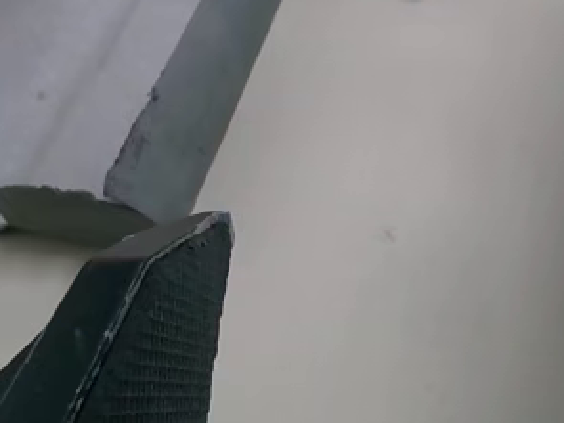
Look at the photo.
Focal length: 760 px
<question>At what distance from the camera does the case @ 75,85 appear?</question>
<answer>29 cm</answer>
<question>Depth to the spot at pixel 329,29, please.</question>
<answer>29 cm</answer>
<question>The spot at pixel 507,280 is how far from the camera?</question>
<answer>22 cm</answer>
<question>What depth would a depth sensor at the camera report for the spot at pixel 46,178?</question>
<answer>27 cm</answer>
